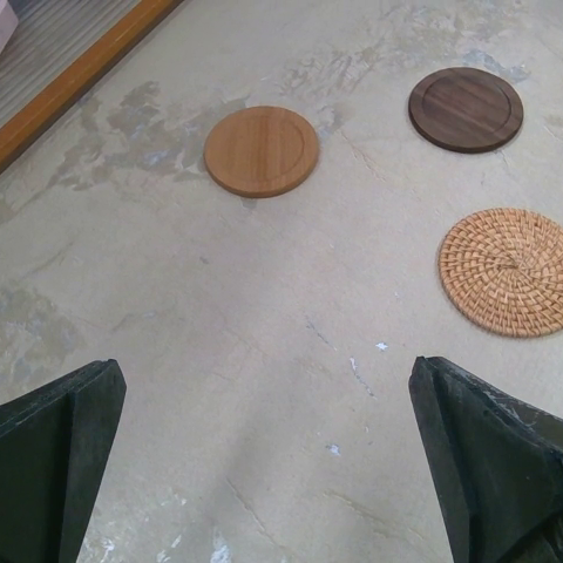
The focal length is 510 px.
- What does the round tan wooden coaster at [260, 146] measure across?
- 8.9 cm
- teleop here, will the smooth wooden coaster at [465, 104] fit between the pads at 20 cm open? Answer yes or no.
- yes
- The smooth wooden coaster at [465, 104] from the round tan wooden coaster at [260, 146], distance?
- 16.8 cm
